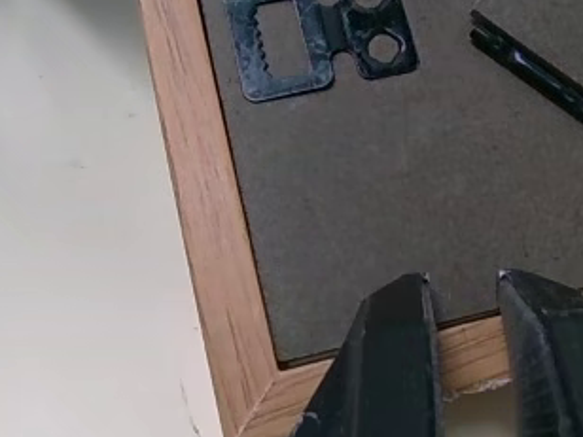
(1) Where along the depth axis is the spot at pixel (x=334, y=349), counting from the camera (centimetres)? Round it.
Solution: 11 cm or so.
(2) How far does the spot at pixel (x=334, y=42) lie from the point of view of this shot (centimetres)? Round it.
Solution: About 12 cm.
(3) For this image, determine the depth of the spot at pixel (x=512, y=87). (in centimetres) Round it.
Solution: Roughly 12 cm from the viewpoint.
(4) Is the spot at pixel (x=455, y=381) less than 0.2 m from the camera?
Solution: Yes
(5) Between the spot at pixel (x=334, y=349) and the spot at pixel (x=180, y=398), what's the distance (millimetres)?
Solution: Roughly 45 mm in a straight line.
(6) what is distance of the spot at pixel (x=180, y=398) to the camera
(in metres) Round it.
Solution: Close to 0.14 m.
